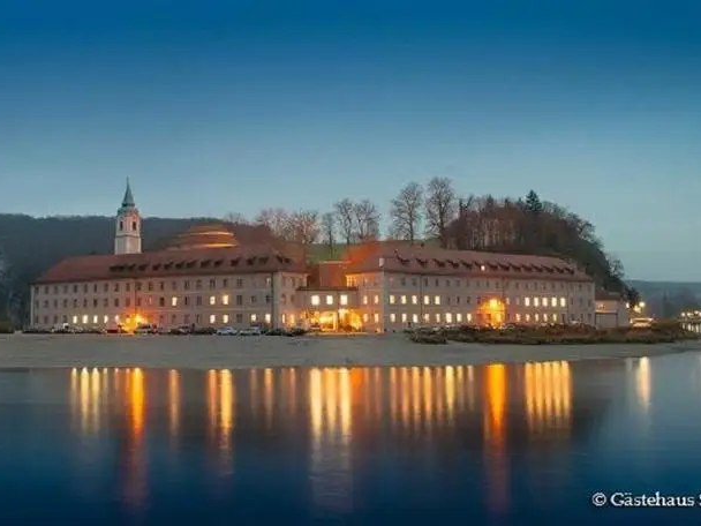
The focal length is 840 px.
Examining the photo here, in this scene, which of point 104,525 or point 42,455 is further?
point 42,455

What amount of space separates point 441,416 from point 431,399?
6.09 metres

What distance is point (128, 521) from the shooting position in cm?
1519

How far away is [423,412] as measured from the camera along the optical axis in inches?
1216

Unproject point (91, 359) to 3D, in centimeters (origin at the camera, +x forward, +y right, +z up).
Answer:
(6421, -2003, -747)

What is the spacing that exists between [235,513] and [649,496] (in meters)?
8.56

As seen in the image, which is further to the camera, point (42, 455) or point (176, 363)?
point (176, 363)

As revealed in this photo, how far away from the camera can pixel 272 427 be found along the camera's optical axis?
26.6 m

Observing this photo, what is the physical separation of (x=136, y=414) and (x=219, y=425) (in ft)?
15.9

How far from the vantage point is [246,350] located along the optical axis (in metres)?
64.5

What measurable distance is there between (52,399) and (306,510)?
77.8 ft

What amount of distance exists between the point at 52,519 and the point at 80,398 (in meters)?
22.5

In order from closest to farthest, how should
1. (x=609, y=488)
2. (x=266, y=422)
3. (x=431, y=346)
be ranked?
(x=609, y=488) < (x=266, y=422) < (x=431, y=346)

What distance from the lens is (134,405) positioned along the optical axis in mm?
33549

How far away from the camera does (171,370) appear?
2213 inches

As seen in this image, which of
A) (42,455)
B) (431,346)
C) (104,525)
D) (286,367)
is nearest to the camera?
(104,525)

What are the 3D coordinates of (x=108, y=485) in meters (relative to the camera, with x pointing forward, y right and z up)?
(18.27, -5.31, -4.89)

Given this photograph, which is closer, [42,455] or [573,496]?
[573,496]

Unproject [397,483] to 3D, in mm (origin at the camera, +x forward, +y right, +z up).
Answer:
(18266, 1003, -4773)

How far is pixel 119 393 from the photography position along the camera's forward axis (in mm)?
38789

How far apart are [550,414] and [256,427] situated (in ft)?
35.2

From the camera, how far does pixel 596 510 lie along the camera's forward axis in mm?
16256

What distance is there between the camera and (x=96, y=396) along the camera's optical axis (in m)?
37.8
